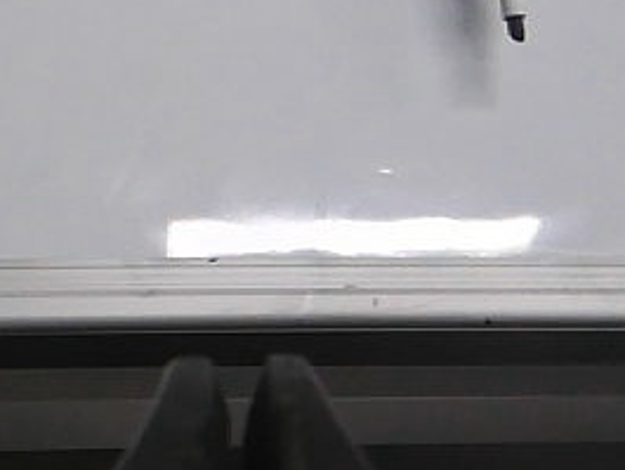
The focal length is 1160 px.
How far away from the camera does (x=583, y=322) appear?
353mm

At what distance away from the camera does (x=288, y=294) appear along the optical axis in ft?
1.117

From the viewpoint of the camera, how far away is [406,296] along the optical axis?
0.346m

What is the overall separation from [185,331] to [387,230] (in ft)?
0.220

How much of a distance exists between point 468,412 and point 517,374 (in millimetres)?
25

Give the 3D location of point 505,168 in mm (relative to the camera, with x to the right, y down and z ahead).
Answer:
(59, -20, 358)

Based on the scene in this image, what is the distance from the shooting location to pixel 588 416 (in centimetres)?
40.0

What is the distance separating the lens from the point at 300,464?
93 mm

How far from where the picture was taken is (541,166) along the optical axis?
36.0 centimetres

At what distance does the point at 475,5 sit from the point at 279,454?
0.933 feet

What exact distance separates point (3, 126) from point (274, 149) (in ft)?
0.261

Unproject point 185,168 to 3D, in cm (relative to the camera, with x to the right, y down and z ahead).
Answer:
(-3.7, -1.9, 33.9)

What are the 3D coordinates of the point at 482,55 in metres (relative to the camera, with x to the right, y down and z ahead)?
(0.052, -0.055, 0.359)

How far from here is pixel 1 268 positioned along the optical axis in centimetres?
32.6

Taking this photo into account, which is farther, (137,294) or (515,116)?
(515,116)

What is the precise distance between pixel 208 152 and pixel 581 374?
0.446ft

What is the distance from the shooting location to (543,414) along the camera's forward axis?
395 mm

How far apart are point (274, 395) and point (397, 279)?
0.244 m

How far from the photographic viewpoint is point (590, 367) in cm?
37.2
